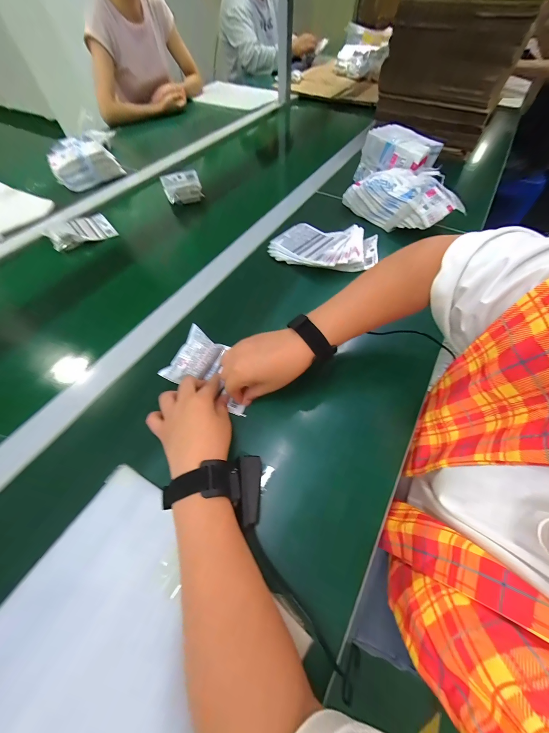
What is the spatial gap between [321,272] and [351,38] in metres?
1.798

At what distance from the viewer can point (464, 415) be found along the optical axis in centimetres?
27.0

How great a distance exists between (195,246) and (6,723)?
1.547m

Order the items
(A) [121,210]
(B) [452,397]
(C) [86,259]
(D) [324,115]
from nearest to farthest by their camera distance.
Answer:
(B) [452,397]
(C) [86,259]
(A) [121,210]
(D) [324,115]

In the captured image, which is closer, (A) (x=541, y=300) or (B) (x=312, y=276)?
(A) (x=541, y=300)

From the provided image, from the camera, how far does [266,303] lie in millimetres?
624

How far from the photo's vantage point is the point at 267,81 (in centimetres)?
132.4

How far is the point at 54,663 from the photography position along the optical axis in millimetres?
431

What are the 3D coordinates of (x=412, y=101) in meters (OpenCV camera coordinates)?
(0.382, -0.734, 0.694)

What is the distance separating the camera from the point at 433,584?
20.1 cm

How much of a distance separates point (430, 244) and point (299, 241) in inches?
10.95

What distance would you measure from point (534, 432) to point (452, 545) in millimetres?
112

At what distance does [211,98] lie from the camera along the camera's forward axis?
1.140 metres

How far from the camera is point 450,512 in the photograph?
0.231m

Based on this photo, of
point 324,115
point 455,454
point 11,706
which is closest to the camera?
point 455,454

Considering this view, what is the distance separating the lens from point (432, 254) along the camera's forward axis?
11.61 inches

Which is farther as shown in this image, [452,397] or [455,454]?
[452,397]

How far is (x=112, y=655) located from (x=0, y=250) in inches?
33.21

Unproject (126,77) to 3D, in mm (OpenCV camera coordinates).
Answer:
(-551, -1076, 930)

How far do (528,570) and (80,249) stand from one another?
2.761 feet

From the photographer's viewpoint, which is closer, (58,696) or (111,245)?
(58,696)

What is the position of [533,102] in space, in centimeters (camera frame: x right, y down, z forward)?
(108.0, -110.0, 104.1)

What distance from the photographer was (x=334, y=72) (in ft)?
4.082
